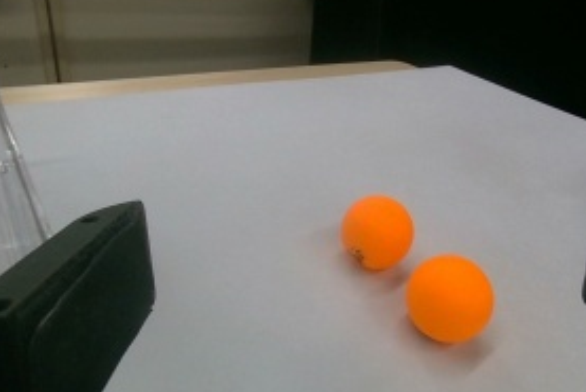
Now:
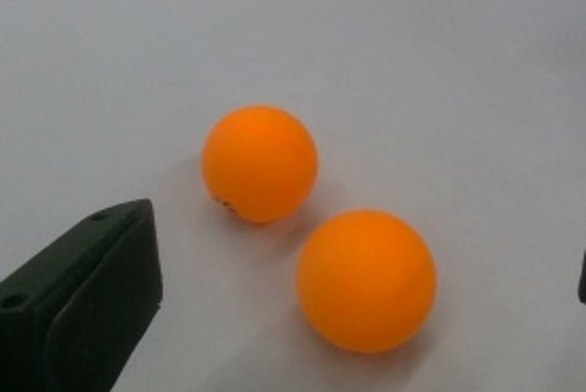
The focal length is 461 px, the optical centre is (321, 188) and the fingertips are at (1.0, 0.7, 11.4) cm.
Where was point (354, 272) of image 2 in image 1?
[447, 283]
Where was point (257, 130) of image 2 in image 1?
[379, 206]
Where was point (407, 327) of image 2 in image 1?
[476, 325]
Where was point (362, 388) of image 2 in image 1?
[445, 370]
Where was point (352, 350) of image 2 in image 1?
[439, 340]
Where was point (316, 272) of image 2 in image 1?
[418, 289]
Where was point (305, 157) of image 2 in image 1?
[408, 227]
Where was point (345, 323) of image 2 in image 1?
[440, 315]
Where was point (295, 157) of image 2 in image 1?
[402, 226]
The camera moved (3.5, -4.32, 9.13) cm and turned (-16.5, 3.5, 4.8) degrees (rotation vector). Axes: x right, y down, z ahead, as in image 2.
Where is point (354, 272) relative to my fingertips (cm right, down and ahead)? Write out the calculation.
Match in image 1: (447, 283)
Lens distortion: small
Corrected for the turn = (447, 283) rotated by (16.5, -3.5, -4.8) degrees = (417, 139)
Parallax in y = 139 - 272 = -133 px
Pixels from centre = 139 - 188 = -49 px
Depth = (focal length · move down - pixels from centre · move ahead) / parallax = (461 · (-4.32) - (-49) · 9.13) / (-133) = (-1991.52 - (-447.37)) / (-133) = -1544.15 / (-133) = 11.6 cm
Right of the camera = (x - centre x) · depth / focal length = (354 - 321) · 11.6 / 461 = 0.8 cm
Down from the camera = (y - centre y) · depth / focal length = (272 - 188) · 11.6 / 461 = 2.1 cm
Offset = (right, down, depth) - fingertips = (0.8, 2.1, 11.6) - (1.0, 0.7, 11.4) = (-0.2, 1.4, 0.2) cm
Between the fingers? maybe
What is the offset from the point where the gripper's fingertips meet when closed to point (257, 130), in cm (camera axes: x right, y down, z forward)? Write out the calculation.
Match in image 1: (379, 206)
Lens distortion: small
Corrected for the turn = (379, 206) rotated by (16.5, -3.5, -4.8) degrees = (347, 67)
Parallax in x = 347 - 257 = 90 px
Pixels from centre = 347 - 321 = 26 px
Depth = (focal length · move right - pixels from centre · move ahead) / parallax = (461 · 3.5 - 26 · 9.13) / 90 = (1613.5 - 237.38) / 90 = 1376.12 / 90 = 15.3 cm
Right of the camera = (x - centre x) · depth / focal length = (257 - 321) · 15.3 / 461 = -2.1 cm
Down from the camera = (y - centre y) · depth / focal length = (130 - 188) · 15.3 / 461 = -1.9 cm
Offset = (right, down, depth) - fingertips = (-2.1, -1.9, 15.3) - (1.0, 0.7, 11.4) = (-3.1, -2.6, 3.9) cm
Between the fingers? no
